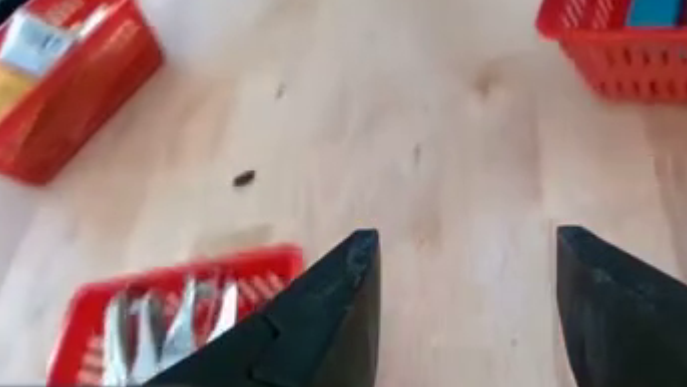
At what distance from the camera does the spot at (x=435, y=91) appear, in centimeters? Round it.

Approximately 34 centimeters.

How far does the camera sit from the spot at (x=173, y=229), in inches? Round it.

Approximately 15 inches.

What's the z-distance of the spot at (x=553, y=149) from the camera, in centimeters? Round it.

Approximately 29 centimeters.

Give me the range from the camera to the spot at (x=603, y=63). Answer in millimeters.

Approximately 258 millimeters.

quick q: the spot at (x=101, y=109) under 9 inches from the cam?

No.

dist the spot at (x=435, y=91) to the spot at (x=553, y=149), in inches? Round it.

Approximately 3 inches.

